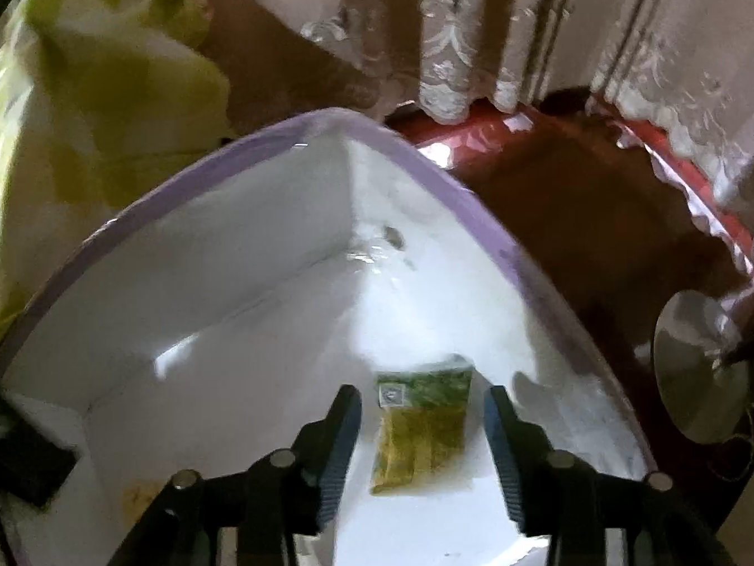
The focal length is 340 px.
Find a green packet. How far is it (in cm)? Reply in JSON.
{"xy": [425, 402], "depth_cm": 18.9}
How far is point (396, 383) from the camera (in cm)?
19.5
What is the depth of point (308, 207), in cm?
16.2
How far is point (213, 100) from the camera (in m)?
0.251
